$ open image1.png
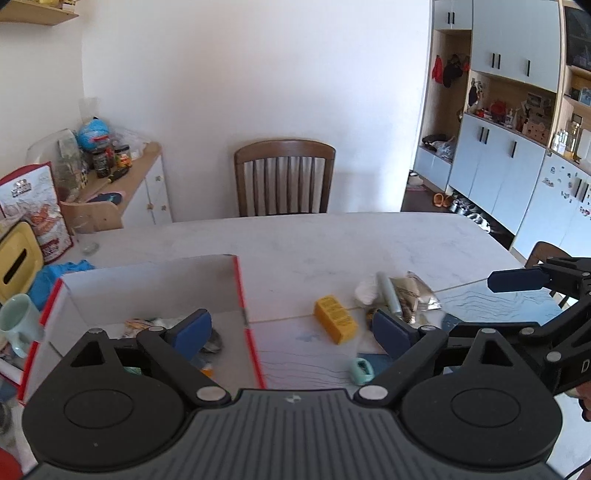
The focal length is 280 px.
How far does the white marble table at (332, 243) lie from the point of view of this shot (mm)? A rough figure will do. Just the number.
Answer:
577
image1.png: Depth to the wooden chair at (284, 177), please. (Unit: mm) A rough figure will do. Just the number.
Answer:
1243
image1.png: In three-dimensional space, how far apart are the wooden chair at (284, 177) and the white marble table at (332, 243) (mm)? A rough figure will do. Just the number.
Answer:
744
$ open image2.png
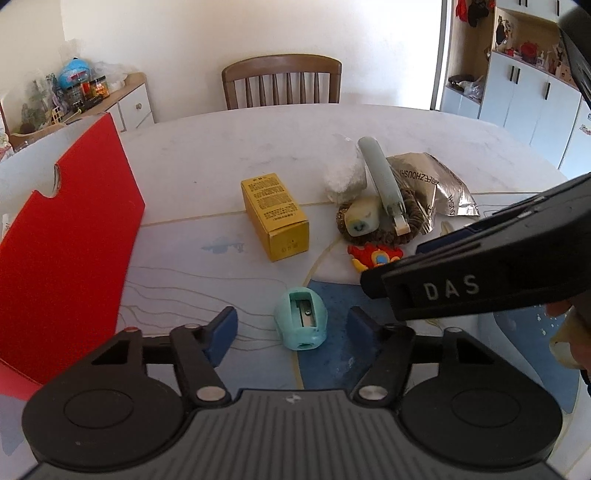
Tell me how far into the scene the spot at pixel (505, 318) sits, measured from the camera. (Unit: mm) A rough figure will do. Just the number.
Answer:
155
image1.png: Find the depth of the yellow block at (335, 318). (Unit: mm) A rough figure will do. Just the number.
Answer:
379
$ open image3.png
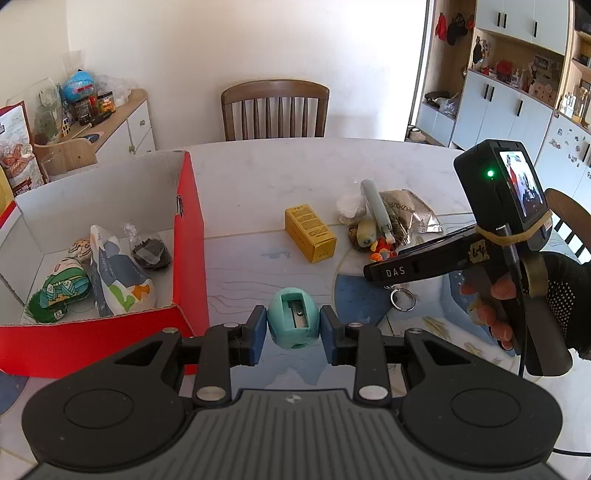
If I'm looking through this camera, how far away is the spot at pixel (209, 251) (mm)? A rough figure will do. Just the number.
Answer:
325
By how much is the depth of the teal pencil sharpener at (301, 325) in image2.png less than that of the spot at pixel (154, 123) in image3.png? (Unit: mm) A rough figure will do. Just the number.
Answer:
884
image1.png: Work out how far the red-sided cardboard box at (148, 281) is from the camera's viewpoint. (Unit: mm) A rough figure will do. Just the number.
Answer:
348
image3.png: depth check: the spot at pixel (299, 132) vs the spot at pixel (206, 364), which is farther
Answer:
spot at pixel (299, 132)
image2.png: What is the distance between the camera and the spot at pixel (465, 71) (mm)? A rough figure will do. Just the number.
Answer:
2103
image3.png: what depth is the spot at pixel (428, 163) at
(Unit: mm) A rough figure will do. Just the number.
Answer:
538
